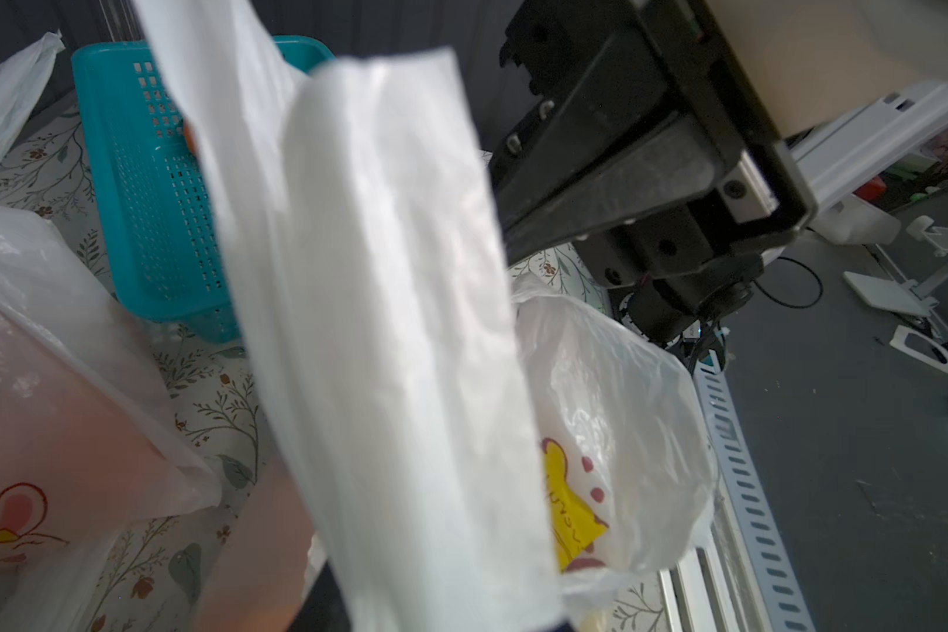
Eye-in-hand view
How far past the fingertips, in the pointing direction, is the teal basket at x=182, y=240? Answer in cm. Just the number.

31.8

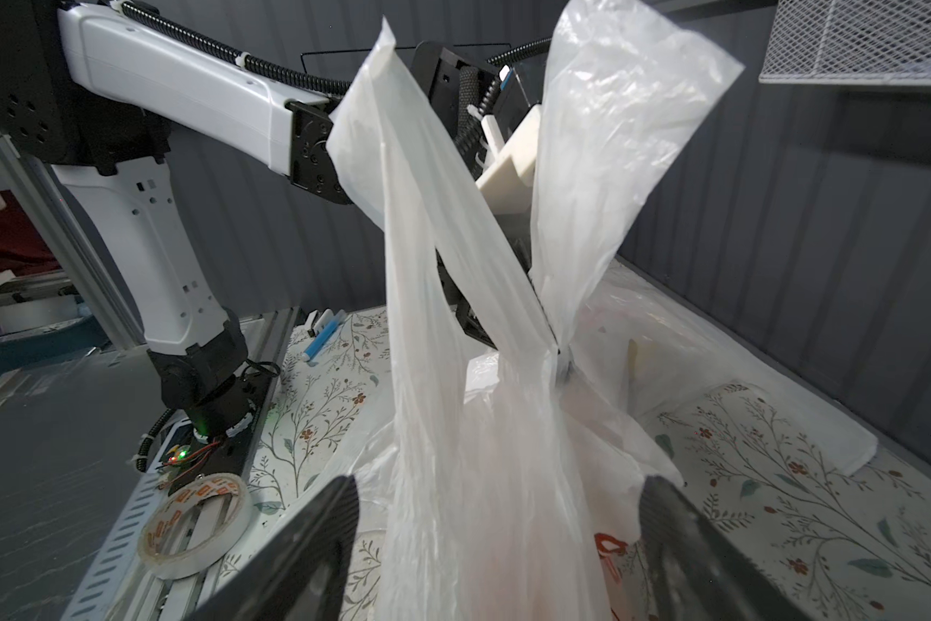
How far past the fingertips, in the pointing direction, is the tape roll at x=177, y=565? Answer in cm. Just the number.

13.5

